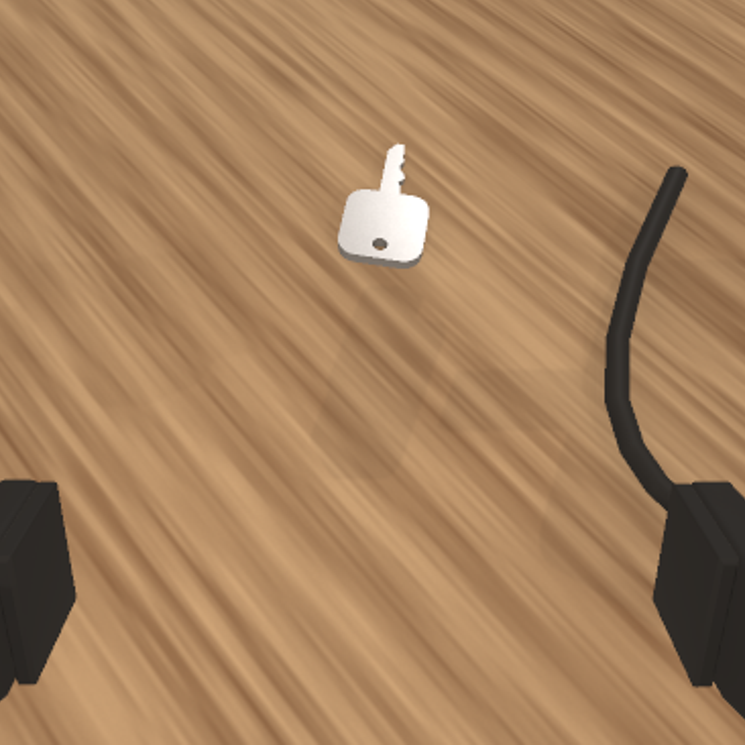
To line the hand up with the key, how far left or right, and how far up or down?
right: 0.6 centimetres, up: 0.8 centimetres
How much space is there between your fingertips and pixel x=86, y=320?
approx. 12.7 centimetres
camera image wise should i go up or down to be aiming at pixel x=186, y=43
up
Estimate how far pixel x=585, y=308 sits to the left or right of the gripper tips.
right: 5.7 centimetres
